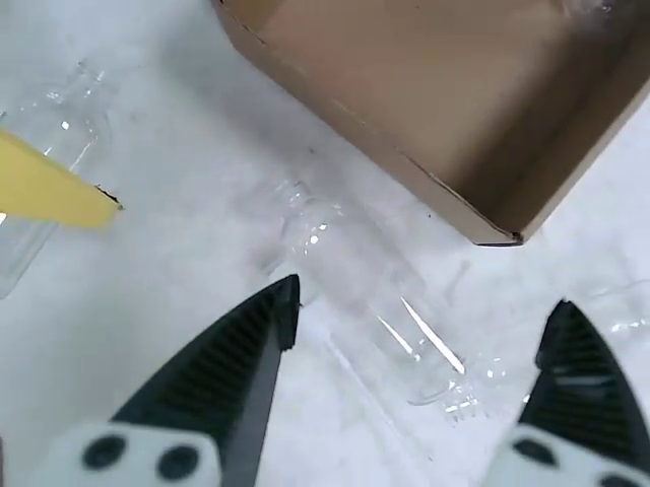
Q1. what is distance of pixel (x=167, y=184) to the camera
Report lengths in inches. Tell me briefly.
A1. 8.7 inches or so.

Q2. I'd like to know which is nearer the camera: pixel (x=277, y=22) or pixel (x=271, y=371). Tell me briefly.
A2. Pixel (x=271, y=371).

Q3. How far is the box at (x=406, y=71) from where the picture was taken in inches? Tell me briefly.
A3. Approximately 8.7 inches.

Q4. Range to pixel (x=544, y=405) in inches? Tell me briefly.
A4. 3.5 inches or so.

Q5. Taking pixel (x=535, y=410) as the closer one, how much farther is pixel (x=428, y=80) in inches? Tell me briefly.
A5. Around 5.3 inches deeper.

Q6. How far does pixel (x=308, y=130) lie from the point of view of this shot in inches? Answer in a sentence.
A6. The camera is 8.7 inches from pixel (x=308, y=130).

Q7. Next, the distance between the box at (x=406, y=71) and pixel (x=544, y=405). Report lengths in inches. Answer in a sentence.
A7. The distance is about 6.9 inches.

